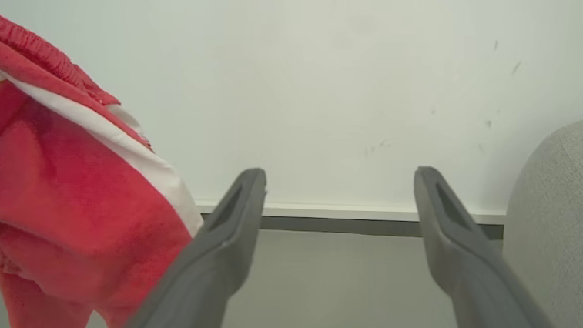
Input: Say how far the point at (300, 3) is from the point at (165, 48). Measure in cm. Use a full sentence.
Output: Taking depth into account, the point at (300, 3) and the point at (165, 48) are 26.4 centimeters apart.
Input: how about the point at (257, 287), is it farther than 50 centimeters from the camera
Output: Yes
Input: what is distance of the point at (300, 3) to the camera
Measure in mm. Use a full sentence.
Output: Looking through the camera, the point at (300, 3) is about 575 millimeters away.
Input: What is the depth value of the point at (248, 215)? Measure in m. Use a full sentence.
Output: From the viewpoint of this photo, the point at (248, 215) is 0.097 meters away.
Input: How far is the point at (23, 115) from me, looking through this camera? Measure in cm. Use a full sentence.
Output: From the lens, the point at (23, 115) is about 20.6 centimeters away.
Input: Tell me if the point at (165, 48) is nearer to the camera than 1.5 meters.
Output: Yes
